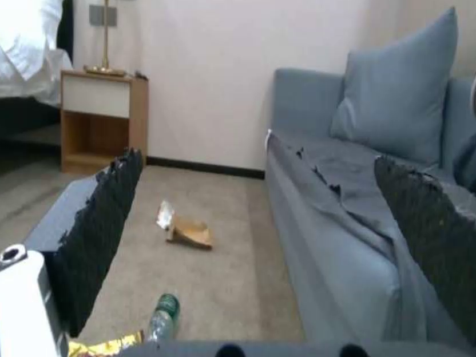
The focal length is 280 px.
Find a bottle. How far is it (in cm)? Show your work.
Position in the image: (163, 322)
Endpoints: (152, 315), (177, 323)
Apparent size = √((177 - 152)² + (323 - 315)²) = 26 px
Real size ≈ 6.5 cm
Distance from the camera = focal length · real size / apparent size = 280 · 6.5 / 26 = 70.0 cm
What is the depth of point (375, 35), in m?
1.812
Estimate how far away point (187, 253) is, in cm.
104.2
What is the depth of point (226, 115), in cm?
189.2
